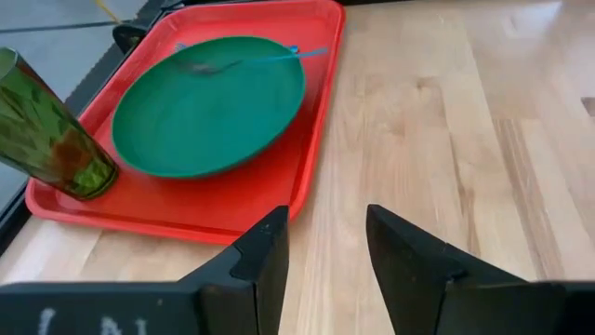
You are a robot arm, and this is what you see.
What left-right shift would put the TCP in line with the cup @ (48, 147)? 26.0 cm left.
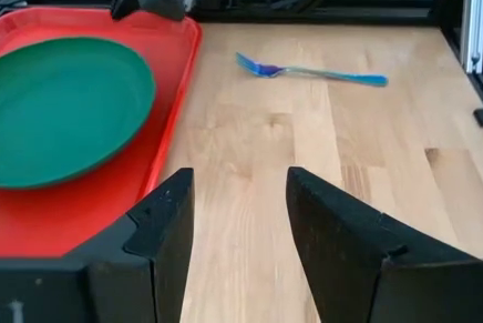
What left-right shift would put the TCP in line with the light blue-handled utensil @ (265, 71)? 7.0 cm right.
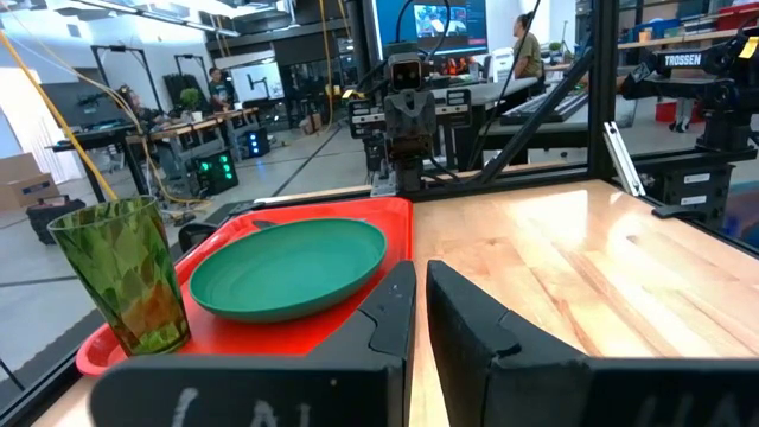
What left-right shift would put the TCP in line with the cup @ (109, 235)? 25.5 cm left.
